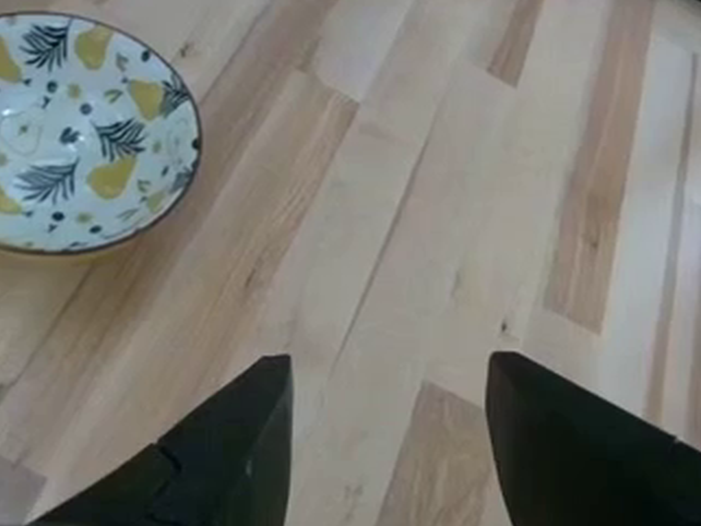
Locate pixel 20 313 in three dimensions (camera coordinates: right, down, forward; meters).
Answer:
(-0.142, 0.022, 0.300)

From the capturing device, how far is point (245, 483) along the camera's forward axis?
2.73 inches

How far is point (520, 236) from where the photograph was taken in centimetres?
41.8

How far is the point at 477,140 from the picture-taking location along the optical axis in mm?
444

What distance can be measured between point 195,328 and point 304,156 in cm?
12.2

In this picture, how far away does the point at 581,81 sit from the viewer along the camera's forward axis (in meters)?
0.508

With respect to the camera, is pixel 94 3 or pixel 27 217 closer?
pixel 27 217

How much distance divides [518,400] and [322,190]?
0.301 meters

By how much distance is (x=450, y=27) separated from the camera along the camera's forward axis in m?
0.489

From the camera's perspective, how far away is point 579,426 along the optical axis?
0.080 metres

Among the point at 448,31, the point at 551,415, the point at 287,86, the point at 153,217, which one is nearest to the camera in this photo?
the point at 551,415

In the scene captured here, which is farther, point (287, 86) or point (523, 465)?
point (287, 86)

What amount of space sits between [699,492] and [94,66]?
323 mm

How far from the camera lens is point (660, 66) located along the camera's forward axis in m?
0.551

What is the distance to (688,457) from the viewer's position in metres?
0.073

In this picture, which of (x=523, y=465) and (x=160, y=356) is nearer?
(x=523, y=465)

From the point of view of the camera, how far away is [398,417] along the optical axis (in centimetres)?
33.6

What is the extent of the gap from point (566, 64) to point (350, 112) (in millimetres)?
188

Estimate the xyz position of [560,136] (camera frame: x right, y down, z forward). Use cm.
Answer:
(13.9, -8.4, 47.2)

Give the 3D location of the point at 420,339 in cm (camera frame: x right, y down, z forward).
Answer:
(3.5, 3.9, 36.2)

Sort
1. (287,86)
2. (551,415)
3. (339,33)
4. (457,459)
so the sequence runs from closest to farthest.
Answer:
(551,415) → (457,459) → (287,86) → (339,33)

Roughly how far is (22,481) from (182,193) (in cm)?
12.9

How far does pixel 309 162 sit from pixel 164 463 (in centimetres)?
33.1
